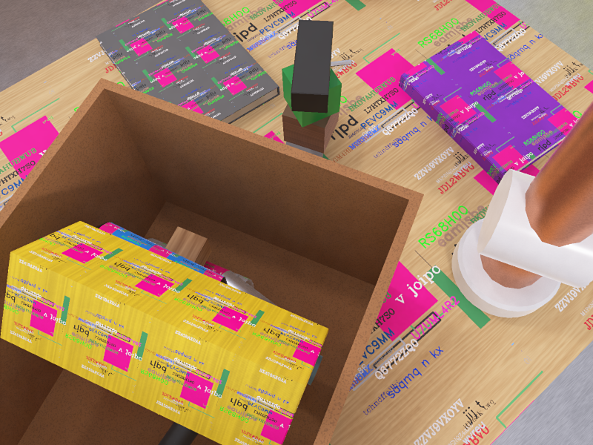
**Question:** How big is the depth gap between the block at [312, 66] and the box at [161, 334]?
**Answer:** The block at [312, 66] is farther by 0.206 m.

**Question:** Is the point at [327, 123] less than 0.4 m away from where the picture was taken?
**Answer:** No.

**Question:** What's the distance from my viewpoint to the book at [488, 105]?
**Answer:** Its depth is about 0.680 m.

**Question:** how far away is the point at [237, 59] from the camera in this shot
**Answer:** Around 0.728 m.

